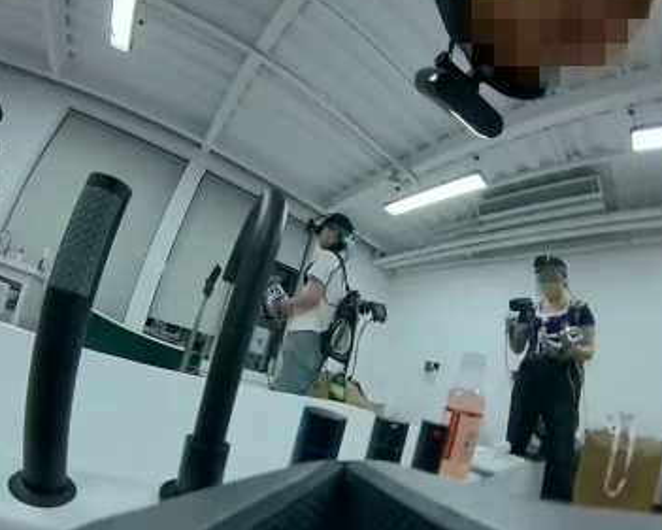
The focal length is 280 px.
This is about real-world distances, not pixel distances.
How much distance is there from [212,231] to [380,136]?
2.08m

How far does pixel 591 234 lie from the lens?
2375 millimetres

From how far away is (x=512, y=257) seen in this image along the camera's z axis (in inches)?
120.69

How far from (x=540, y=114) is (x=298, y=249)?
3.01 m

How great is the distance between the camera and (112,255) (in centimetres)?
256.2

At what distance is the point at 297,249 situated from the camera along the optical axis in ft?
12.55

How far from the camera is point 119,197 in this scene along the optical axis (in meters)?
0.14

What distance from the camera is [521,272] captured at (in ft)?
9.66

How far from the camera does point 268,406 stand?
0.69 meters

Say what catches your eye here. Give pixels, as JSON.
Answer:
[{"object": "black taps", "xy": [65, 347]}]

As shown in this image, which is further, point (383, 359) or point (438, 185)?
point (383, 359)

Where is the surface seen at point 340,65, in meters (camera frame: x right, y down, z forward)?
(0.070, -1.585, 2.085)

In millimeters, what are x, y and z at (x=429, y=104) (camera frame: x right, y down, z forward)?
(794, -1352, 2213)

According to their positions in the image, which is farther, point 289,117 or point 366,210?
point 366,210

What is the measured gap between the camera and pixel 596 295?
2211 millimetres

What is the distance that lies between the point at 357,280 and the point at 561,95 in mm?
3199

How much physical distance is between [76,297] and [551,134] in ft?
9.54

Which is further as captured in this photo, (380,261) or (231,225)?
(380,261)
